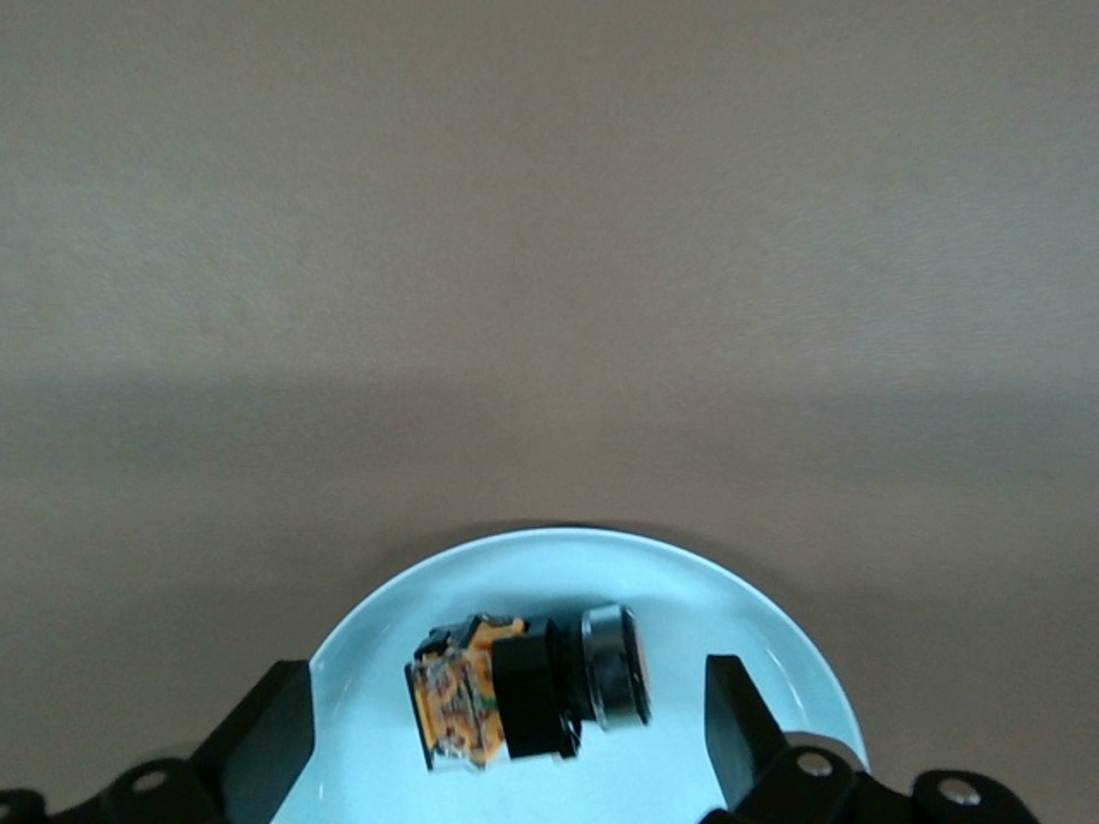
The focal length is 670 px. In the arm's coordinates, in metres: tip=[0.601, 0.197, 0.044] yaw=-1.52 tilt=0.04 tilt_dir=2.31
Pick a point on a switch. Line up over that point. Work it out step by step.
Switch: at (524, 685)
Spot straight below the gripper: (528, 595)
Gap right in the image: about 0.001 m
Gap up in the image: about -0.015 m
Image right, in the arm's axes = (cos(yaw), sin(yaw)) = (cos(-1.52), sin(-1.52)) = (0.051, -0.999)
Image up, in the arm's axes = (-sin(yaw), cos(yaw)) = (0.999, 0.051)
Move = gap right * image right + gap up * image up = 0.001 * (0.051, -0.999) + (-0.015) * (0.999, 0.051) = (-0.015, -0.002) m
Target = tip + move = (0.601, 0.197) + (-0.015, -0.002) = (0.586, 0.195) m
Distance to move = sqrt((-0.015)^2 + (-0.002)^2) = 0.015 m
Already lined up (within 0.02 m)? 0.015 < 0.02, so yes
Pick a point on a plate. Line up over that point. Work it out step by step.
Plate: at (754, 627)
Spot straight below the gripper: (528, 595)
Gap right in the image: about 0.071 m
Gap up in the image: about -0.009 m
Image right, in the arm's axes = (cos(yaw), sin(yaw)) = (cos(-1.52), sin(-1.52)) = (0.051, -0.999)
Image up, in the arm's axes = (-sin(yaw), cos(yaw)) = (0.999, 0.051)
Move = gap right * image right + gap up * image up = 0.071 * (0.051, -0.999) + (-0.009) * (0.999, 0.051) = (-0.005, -0.071) m
Target = tip + move = (0.601, 0.197) + (-0.005, -0.071) = (0.596, 0.126) m
Distance to move = sqrt((-0.005)^2 + (-0.071)^2) = 0.071 m
Already lined up (within 0.02 m)? 0.071 >= 0.02, so no
